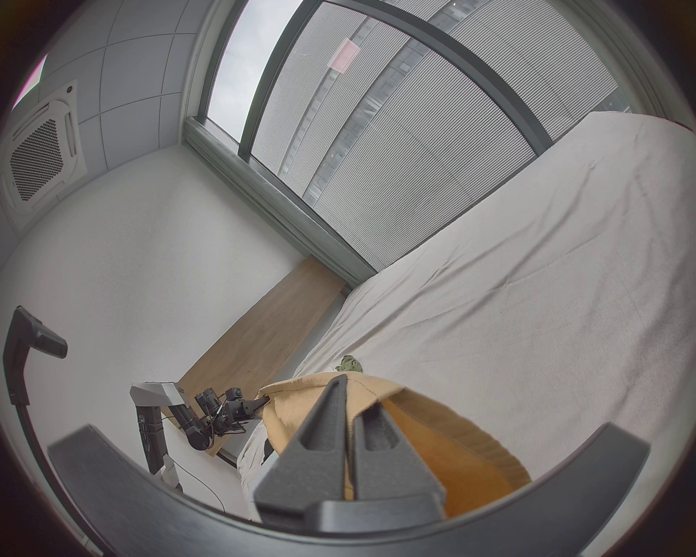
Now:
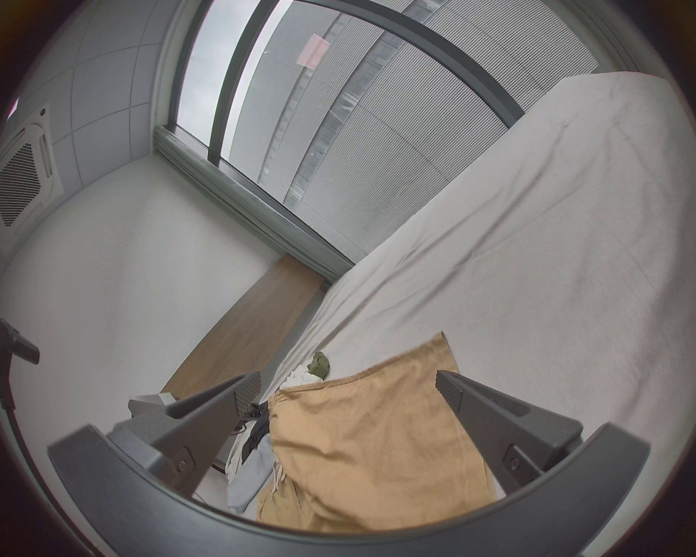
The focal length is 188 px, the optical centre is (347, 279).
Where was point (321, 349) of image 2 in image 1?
[350, 353]
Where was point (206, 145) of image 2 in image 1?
[236, 140]
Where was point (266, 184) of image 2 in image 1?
[295, 185]
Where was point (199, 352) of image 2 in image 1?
[221, 345]
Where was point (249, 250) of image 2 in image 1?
[274, 249]
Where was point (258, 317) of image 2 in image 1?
[281, 316]
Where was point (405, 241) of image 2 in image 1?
[435, 256]
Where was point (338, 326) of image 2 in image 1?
[368, 332]
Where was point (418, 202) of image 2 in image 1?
[446, 217]
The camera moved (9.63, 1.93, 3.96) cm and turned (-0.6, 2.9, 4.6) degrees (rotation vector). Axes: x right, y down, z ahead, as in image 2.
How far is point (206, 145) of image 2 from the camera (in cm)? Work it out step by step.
In image 1: (236, 140)
Lens distortion: too large to triangulate
Depth by eye ≈ 129.8 cm
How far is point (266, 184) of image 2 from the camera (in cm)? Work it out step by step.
In image 1: (295, 185)
Lens distortion: too large to triangulate
Depth by eye ≈ 136.8 cm
